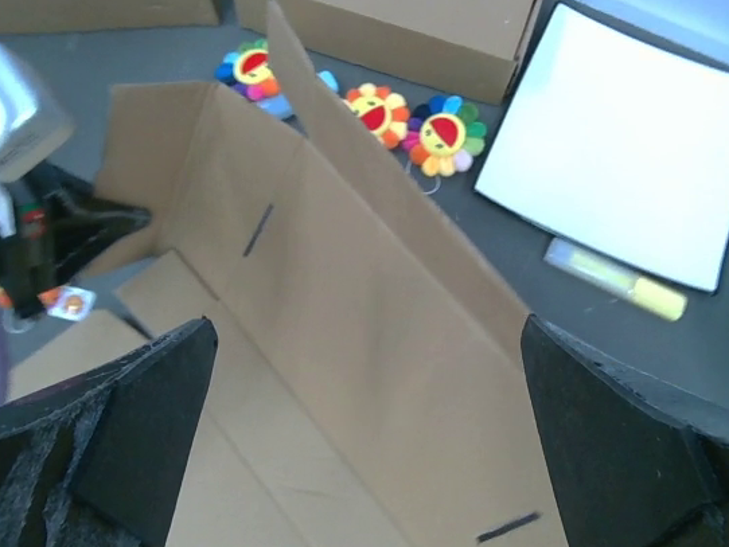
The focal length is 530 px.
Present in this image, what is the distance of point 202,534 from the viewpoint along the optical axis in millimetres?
396

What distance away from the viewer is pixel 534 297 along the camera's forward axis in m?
0.435

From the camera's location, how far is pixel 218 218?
38.9 cm

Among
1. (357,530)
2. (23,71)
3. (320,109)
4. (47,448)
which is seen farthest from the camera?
(357,530)

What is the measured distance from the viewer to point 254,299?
1.342 ft

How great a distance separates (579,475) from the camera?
110 mm

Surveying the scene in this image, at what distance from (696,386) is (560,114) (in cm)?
25.4

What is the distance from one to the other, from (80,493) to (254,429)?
0.342 m

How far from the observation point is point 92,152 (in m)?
0.471

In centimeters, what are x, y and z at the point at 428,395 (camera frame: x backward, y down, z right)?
(-33.7, 7.8, 4.1)

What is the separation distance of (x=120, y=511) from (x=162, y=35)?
0.507 meters

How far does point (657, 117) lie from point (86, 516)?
1.677 ft

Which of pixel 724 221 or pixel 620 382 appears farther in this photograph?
pixel 724 221

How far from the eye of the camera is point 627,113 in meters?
0.457

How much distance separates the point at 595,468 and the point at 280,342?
1.076 feet

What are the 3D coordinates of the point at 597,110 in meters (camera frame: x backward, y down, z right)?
(-0.458, -0.145, 0.208)

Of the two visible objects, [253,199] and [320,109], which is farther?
[253,199]

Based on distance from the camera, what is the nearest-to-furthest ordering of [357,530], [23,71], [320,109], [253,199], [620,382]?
[620,382], [23,71], [320,109], [253,199], [357,530]

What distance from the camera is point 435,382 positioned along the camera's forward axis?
32.9 cm

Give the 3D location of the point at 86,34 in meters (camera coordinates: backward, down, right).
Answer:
(-0.501, -0.229, -0.266)

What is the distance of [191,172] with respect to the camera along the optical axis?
367 mm

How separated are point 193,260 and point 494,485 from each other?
0.917 feet

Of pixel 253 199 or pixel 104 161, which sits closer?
pixel 104 161
